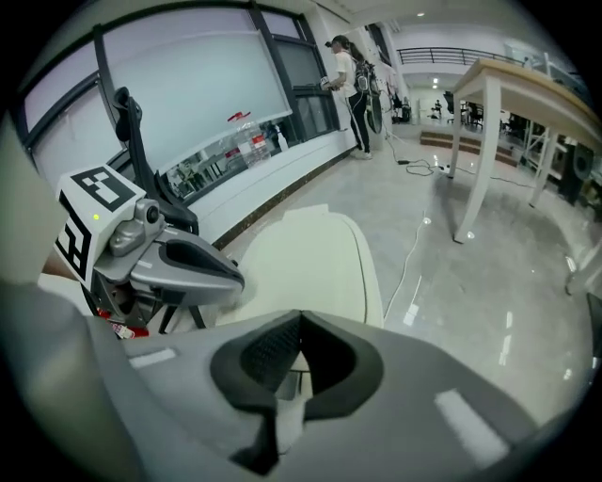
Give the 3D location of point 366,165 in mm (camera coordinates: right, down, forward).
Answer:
(752, -882, 1461)

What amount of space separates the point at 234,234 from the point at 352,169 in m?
1.407

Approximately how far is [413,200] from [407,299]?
2.312 feet

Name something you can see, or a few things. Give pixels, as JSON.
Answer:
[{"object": "bin", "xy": [311, 260]}]

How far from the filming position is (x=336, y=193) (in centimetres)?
115.1

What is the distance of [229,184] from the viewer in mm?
1125

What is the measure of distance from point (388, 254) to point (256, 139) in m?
1.270

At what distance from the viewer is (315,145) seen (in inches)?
58.08

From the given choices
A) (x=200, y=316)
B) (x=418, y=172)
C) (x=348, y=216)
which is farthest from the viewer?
(x=418, y=172)

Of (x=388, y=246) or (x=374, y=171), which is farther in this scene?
(x=374, y=171)

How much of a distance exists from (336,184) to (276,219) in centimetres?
67.5

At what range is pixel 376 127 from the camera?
1.592 m

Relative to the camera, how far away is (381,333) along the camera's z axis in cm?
7.1

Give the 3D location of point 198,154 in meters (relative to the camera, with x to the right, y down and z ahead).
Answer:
(-0.933, -0.772, 0.991)

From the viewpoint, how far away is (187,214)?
0.532m

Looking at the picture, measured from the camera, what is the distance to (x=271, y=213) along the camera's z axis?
125.5 centimetres

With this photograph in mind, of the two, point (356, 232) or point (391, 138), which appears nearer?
point (356, 232)

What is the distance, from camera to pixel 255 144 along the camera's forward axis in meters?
1.031
